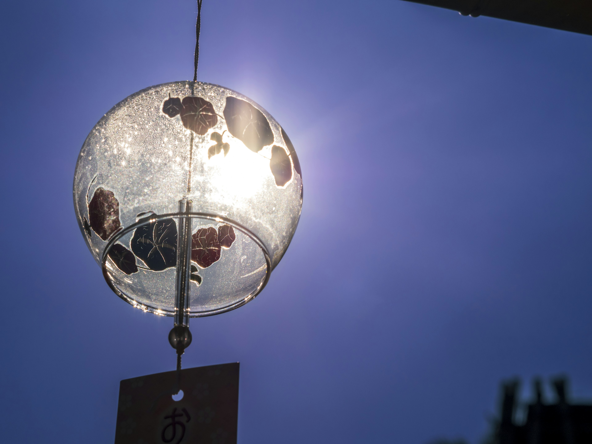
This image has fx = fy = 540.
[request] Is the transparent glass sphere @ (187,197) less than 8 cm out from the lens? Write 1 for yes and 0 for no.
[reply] 0
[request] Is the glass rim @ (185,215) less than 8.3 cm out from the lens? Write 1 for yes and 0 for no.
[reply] 0
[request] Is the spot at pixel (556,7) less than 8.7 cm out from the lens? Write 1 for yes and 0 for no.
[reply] 0
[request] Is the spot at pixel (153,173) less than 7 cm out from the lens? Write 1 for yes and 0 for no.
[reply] 0
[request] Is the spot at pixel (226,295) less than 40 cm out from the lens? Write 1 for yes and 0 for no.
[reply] 1
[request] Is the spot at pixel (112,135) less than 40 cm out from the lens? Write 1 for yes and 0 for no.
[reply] 1
